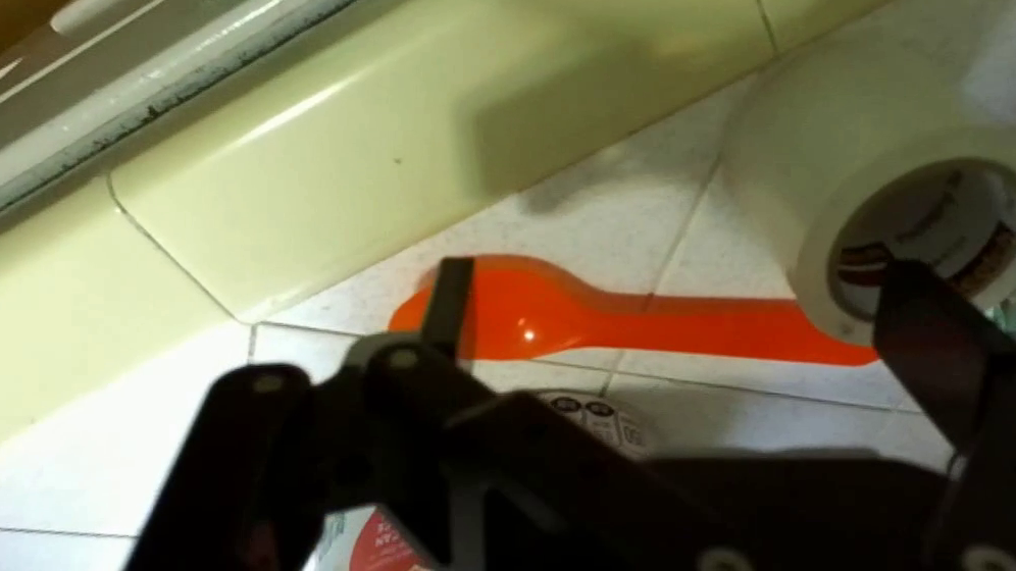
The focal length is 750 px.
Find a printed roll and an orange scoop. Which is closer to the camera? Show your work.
Printed roll: pixel (875, 174), depth ≈ 14.6 cm
Orange scoop: pixel (540, 314), depth ≈ 20.4 cm
Comparison: 14.6 < 20.4
Closer to the camera: printed roll
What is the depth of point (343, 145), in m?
0.18
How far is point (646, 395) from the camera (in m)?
0.25
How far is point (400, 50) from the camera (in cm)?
16.7
